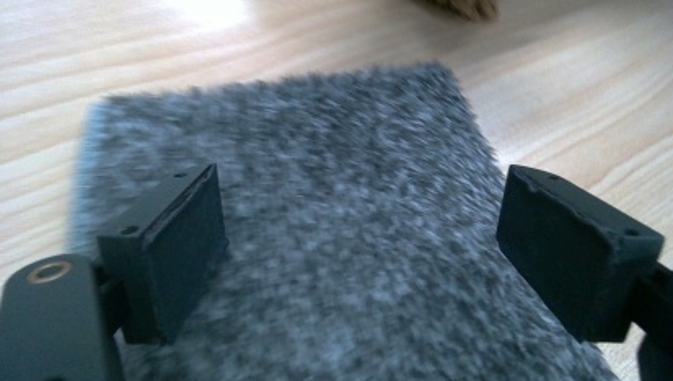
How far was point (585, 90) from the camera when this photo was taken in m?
0.177

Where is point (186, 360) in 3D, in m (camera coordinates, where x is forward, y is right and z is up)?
(0.091, -0.039, -0.044)

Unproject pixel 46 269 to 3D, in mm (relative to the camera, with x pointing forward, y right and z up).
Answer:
(62, -51, -14)

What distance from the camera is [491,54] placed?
180 mm

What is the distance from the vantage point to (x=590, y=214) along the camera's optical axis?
0.070 m

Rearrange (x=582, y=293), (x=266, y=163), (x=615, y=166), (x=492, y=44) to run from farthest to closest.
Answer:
(x=492, y=44) → (x=615, y=166) → (x=266, y=163) → (x=582, y=293)

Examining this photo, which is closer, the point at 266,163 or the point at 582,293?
the point at 582,293

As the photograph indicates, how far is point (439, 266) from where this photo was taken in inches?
4.26

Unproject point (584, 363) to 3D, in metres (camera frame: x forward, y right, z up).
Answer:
(0.103, 0.073, -0.051)

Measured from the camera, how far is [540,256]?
0.083 m

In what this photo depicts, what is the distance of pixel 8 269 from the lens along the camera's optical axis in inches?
4.19

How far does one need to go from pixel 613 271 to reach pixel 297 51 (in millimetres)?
145

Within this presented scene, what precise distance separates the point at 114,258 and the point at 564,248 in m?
0.089

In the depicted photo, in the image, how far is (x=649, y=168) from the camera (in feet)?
0.516

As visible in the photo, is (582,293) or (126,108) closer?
(582,293)

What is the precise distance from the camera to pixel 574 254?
72 mm

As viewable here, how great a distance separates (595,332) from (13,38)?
22.0 cm

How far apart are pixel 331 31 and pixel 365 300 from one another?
131mm

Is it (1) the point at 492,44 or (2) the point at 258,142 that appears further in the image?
(1) the point at 492,44

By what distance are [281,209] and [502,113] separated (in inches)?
4.49

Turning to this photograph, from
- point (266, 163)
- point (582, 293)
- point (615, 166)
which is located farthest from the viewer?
point (615, 166)

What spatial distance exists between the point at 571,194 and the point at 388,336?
58mm

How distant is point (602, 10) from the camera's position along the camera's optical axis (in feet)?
0.696
